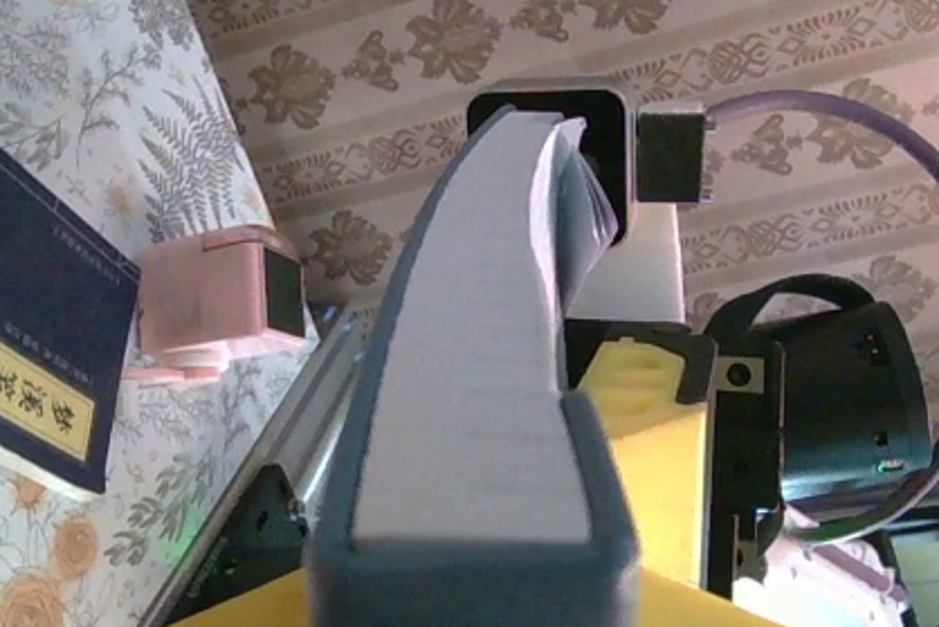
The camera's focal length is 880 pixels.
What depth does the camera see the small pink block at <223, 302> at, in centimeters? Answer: about 45.2 cm
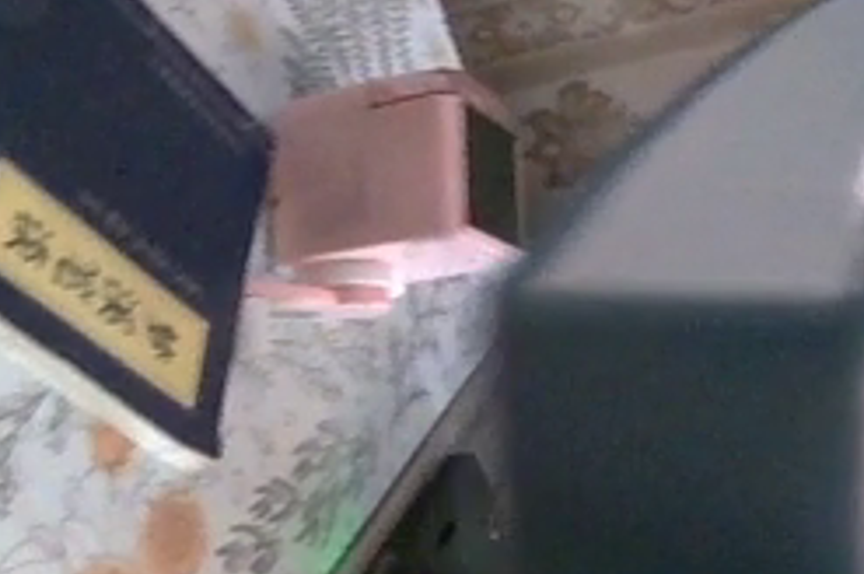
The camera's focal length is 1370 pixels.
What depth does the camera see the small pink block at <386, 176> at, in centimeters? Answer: about 46.3 cm
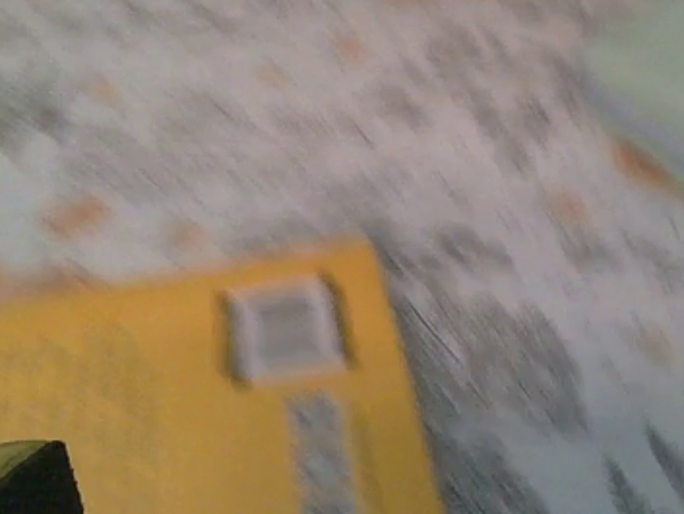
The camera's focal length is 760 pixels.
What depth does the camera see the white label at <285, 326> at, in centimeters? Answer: about 24.1 cm
